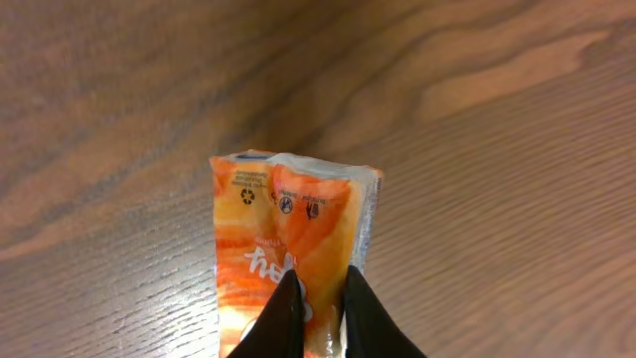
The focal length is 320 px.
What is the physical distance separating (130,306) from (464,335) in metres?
0.185

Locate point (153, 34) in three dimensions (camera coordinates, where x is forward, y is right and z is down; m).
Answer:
(0.152, -0.077, -0.068)

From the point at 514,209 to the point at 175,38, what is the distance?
0.202 m

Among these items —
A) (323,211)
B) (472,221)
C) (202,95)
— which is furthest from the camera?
(472,221)

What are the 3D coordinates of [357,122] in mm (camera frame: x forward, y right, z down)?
(168, 22, -28)

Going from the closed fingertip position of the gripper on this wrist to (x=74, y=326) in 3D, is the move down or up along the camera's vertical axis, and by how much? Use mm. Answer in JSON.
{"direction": "down", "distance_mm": 40}

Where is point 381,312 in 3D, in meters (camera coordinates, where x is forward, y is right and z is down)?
(0.067, 0.014, 0.028)

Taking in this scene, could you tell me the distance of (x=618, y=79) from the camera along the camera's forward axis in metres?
0.185

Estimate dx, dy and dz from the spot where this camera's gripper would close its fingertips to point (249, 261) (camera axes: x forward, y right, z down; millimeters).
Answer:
(5, -20, -9)

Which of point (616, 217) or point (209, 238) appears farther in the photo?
point (616, 217)

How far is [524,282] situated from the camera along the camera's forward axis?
0.621 ft

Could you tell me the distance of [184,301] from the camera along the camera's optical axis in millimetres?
165

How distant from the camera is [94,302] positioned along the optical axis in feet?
0.524

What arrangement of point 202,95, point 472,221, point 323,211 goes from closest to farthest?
point 323,211, point 202,95, point 472,221

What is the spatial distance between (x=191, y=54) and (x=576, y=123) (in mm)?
215

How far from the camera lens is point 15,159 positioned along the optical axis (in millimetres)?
149

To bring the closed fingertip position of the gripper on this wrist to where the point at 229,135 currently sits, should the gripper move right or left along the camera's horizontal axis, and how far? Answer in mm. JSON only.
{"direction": "left", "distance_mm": 43}

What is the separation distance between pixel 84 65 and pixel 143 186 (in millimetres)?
62

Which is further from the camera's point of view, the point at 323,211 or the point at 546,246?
the point at 546,246

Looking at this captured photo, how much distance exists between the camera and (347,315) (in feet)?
0.234

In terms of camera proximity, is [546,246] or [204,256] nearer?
[204,256]

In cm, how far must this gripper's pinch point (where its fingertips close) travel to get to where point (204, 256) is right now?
9.0

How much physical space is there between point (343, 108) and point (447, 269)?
0.354 ft

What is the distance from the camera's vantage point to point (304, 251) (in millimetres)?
84

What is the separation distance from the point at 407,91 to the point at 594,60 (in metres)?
0.113

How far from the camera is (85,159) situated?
0.153 meters

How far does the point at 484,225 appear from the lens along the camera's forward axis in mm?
182
